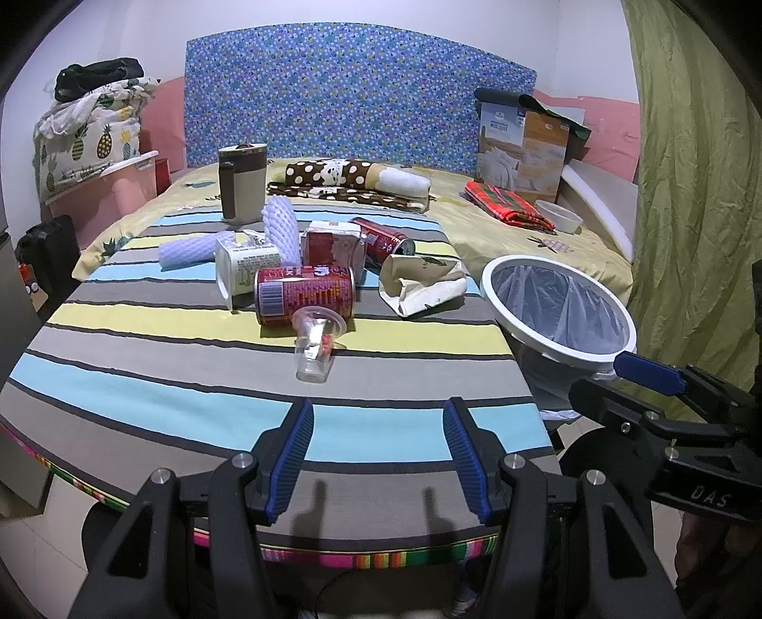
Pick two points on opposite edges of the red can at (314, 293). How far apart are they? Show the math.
Real span ≈ 8.4 cm
Edge pixels: (254, 297), (354, 291)
Span in pixels = √((354 − 254)² + (297 − 291)²) = 100 px
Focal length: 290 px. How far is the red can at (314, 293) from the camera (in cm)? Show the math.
Depth = focal length × real span ÷ span in pixels = 290 × 8.4 ÷ 100 = 24.4 cm
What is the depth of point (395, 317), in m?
0.289
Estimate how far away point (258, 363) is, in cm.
22.2
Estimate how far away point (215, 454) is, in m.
0.155
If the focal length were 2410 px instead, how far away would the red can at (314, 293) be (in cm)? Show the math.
Depth = focal length × real span ÷ span in pixels = 2410 × 8.4 ÷ 100 = 202.4 cm
